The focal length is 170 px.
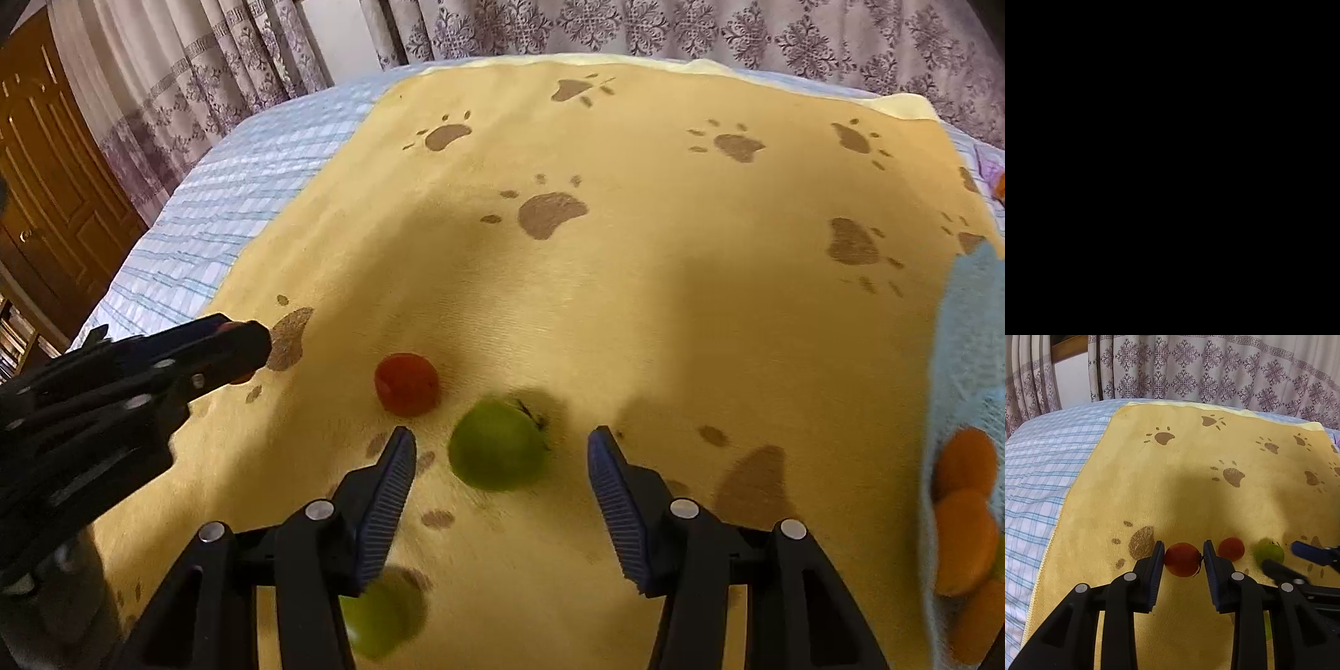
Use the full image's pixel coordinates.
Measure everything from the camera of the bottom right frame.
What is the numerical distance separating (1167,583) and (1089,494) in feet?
0.523

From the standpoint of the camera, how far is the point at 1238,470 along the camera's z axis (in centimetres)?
25.9

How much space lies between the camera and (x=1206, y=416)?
0.357 meters

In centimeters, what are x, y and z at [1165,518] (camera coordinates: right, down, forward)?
(-0.8, 1.9, 20.0)

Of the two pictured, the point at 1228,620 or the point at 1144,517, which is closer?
the point at 1228,620

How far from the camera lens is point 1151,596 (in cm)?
7.1

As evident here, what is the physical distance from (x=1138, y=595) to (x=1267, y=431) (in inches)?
17.31

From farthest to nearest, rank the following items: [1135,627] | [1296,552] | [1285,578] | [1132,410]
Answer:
1. [1132,410]
2. [1296,552]
3. [1135,627]
4. [1285,578]

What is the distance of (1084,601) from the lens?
2.24 inches

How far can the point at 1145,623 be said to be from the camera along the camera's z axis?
0.129 meters

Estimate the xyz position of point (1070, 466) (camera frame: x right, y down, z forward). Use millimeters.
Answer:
(-198, -69, 272)

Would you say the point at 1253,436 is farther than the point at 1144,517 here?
Yes

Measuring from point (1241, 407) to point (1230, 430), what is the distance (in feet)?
1.510

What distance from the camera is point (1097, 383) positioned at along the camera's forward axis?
0.510 meters

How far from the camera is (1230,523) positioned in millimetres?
199

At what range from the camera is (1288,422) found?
389mm

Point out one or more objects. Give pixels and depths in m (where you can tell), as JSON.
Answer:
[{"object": "bed", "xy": [1011, 513]}, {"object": "smaller red fruit", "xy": [1230, 549], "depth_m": 0.161}, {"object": "blue checked sheet", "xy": [1025, 476]}]

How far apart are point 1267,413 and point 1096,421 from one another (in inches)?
21.38
